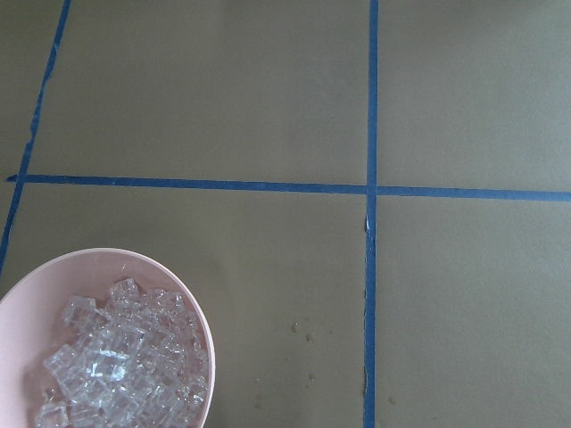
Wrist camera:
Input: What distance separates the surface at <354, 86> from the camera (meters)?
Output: about 0.480 meters
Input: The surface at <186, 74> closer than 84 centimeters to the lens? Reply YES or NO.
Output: YES
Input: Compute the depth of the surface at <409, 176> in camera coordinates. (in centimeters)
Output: about 44.6 centimeters
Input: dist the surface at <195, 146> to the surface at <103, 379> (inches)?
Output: about 10.1 inches
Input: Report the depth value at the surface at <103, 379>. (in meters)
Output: about 0.359 meters
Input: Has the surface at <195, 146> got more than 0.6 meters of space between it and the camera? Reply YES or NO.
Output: NO
